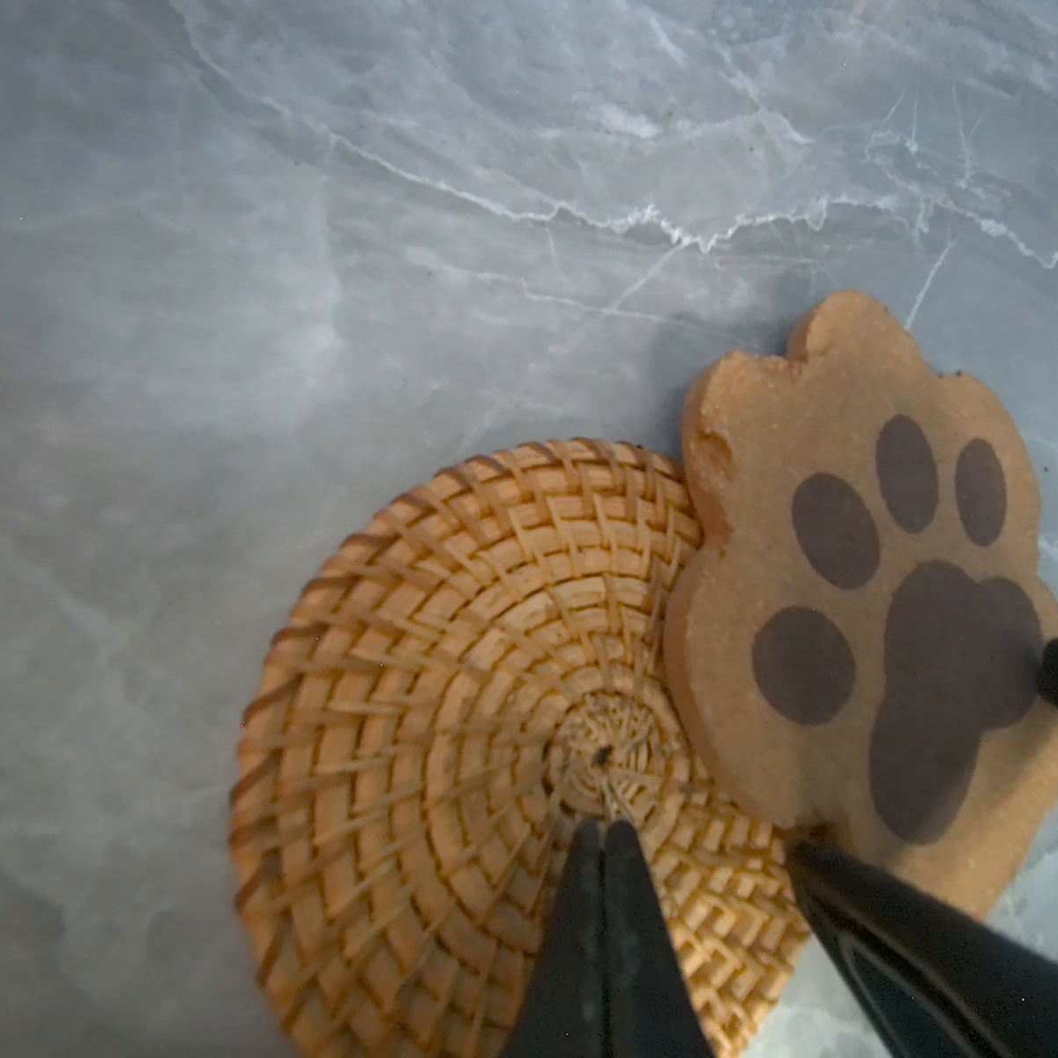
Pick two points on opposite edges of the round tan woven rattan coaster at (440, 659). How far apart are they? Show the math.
Real span ≈ 7.1 cm
Opposite edges: (233, 859), (684, 736)
Span in the image = √((684 - 233)² + (859 - 736)²) = 467 px
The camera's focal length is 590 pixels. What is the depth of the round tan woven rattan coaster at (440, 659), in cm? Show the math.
Depth = focal length × real span / span in the image = 590 × 7.1 / 467 = 9.0 cm
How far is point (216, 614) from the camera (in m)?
0.089
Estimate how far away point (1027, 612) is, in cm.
14.2
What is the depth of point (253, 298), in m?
0.098
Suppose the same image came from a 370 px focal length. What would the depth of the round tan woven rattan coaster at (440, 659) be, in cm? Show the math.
Depth = focal length × real span / span in the image = 370 × 7.1 / 467 = 5.6 cm
